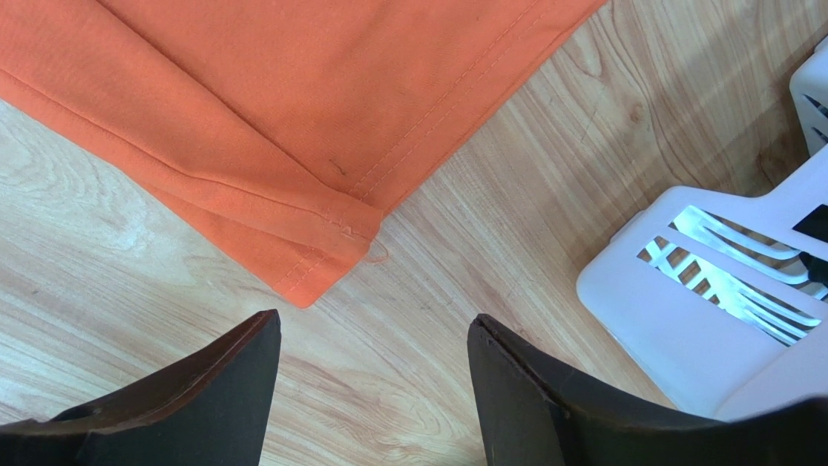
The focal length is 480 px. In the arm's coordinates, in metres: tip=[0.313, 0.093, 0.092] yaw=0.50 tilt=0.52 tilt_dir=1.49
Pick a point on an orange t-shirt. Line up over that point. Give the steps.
Orange t-shirt: pixel (279, 110)
Spot straight below the gripper: (326, 239)
Gap right in the image ≈ -0.015 m
Gap up in the image ≈ 0.055 m
Image right, in the arm's axes = (cos(yaw), sin(yaw)) = (cos(0.50), sin(0.50)) = (0.878, 0.479)
Image up, in the arm's axes = (-sin(yaw), cos(yaw)) = (-0.479, 0.878)
Move = gap right * image right + gap up * image up = -0.015 * (0.878, 0.479) + 0.055 * (-0.479, 0.878) = (-0.040, 0.041) m
Goal = tip + move = (0.313, 0.093) + (-0.040, 0.041) = (0.273, 0.134) m
Length of the move = sqrt((-0.040)^2 + 0.041^2) = 0.057 m
Lined up to begin with (within 0.02 m)? 0.057 >= 0.02, so no
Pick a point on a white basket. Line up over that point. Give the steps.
White basket: pixel (734, 331)
Spot straight below the gripper: (326, 239)
Gap right in the image ≈ 0.137 m
Gap up in the image ≈ -0.022 m
Image right, in the arm's axes = (cos(yaw), sin(yaw)) = (cos(0.50), sin(0.50)) = (0.878, 0.479)
Image up, in the arm's axes = (-sin(yaw), cos(yaw)) = (-0.479, 0.878)
Move = gap right * image right + gap up * image up = 0.137 * (0.878, 0.479) + (-0.022) * (-0.479, 0.878) = (0.131, 0.046) m
Goal = tip + move = (0.313, 0.093) + (0.131, 0.046) = (0.444, 0.139) m
Length of the move = sqrt(0.131^2 + 0.046^2) = 0.139 m
Lined up to begin with (within 0.02 m)? 0.139 >= 0.02, so no
